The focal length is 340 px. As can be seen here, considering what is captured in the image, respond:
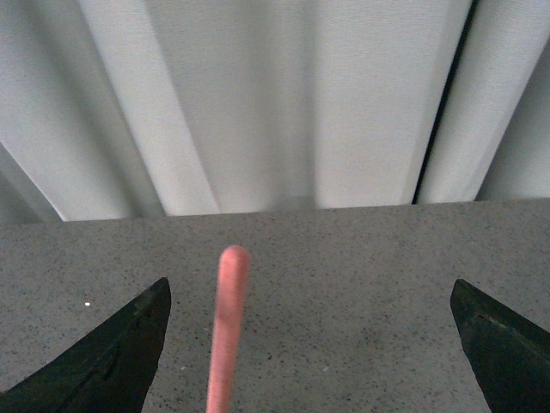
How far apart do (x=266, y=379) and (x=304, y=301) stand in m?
0.076

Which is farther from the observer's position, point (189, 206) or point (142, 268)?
point (189, 206)

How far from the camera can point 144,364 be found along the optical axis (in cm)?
8.4

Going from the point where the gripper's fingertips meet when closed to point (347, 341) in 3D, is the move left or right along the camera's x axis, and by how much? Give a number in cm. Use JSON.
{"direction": "right", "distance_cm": 5.3}

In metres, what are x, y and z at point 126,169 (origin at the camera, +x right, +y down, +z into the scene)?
(-0.176, -0.049, 0.404)

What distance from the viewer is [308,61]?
300 millimetres

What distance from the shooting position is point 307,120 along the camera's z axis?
35.2 cm

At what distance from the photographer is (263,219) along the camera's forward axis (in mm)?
392

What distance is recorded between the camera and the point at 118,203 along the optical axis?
412mm

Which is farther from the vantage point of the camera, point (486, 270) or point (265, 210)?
point (265, 210)

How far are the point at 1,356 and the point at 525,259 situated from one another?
1.622 feet

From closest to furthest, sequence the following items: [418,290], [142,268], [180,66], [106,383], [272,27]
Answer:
[106,383]
[180,66]
[272,27]
[418,290]
[142,268]

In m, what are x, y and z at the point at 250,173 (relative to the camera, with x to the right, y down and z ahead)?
(-0.028, -0.041, 0.378)

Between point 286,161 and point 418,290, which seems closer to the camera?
point 418,290

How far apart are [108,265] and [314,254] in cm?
21.8

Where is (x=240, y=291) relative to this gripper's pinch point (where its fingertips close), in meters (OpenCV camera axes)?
(-0.019, 0.002, 0.005)

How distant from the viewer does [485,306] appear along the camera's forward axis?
0.279ft

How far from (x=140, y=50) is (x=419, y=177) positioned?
0.320 metres

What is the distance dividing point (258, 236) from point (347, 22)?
0.722ft

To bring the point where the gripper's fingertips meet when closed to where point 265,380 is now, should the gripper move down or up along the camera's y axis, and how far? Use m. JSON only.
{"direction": "down", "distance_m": 0.112}

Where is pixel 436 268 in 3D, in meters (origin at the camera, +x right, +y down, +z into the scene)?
(0.156, 0.056, 0.331)

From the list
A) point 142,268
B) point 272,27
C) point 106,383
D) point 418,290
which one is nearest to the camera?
point 106,383

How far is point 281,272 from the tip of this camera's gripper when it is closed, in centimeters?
24.4

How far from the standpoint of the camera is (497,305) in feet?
0.280

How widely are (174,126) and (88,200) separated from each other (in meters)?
0.162

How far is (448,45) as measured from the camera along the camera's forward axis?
0.267 m

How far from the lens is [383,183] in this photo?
0.377 metres
